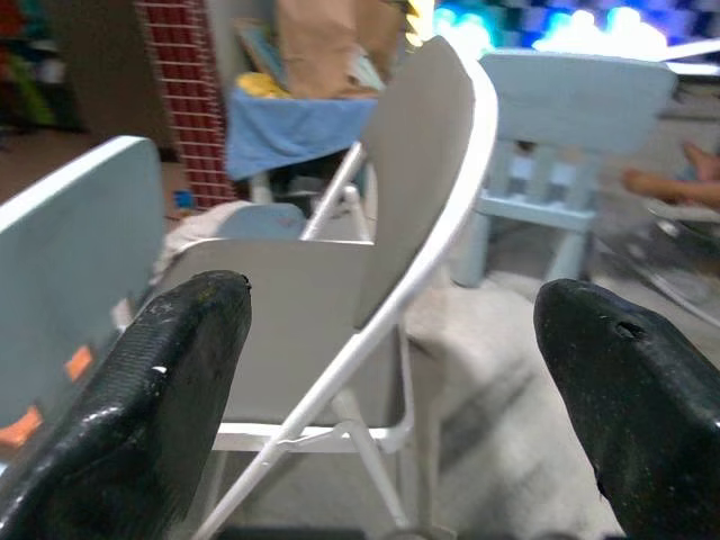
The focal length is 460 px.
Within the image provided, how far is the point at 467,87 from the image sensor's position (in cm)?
38.7

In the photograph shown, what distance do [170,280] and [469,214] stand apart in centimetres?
50.5

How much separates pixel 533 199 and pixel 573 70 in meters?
0.288

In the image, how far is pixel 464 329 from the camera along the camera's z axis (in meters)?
1.124

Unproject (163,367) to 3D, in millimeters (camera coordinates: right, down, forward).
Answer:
(-28, 13, 63)

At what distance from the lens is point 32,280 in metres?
0.429

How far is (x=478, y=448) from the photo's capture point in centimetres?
88.1

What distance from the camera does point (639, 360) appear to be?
0.068 metres

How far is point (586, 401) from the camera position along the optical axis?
82mm

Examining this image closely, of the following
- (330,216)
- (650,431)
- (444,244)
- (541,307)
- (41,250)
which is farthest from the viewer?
(330,216)

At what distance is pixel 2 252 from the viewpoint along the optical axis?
39.3cm

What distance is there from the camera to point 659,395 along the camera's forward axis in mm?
64

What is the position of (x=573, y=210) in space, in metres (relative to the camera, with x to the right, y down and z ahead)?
(0.473, -0.135, 1.038)

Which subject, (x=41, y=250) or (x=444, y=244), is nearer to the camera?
(x=444, y=244)

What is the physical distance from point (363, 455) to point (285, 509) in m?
0.413

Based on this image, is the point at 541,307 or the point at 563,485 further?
the point at 563,485

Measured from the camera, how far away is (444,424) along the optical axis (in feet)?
3.017

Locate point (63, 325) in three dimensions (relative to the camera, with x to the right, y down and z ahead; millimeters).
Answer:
(-314, 58, 477)

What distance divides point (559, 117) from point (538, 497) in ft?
2.380

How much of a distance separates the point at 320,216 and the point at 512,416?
560 millimetres

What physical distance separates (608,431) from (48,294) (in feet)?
1.691

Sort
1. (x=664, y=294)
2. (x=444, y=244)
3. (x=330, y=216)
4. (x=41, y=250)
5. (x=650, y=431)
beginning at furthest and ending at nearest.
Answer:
(x=664, y=294) → (x=330, y=216) → (x=41, y=250) → (x=444, y=244) → (x=650, y=431)

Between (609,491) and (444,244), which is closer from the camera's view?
(609,491)
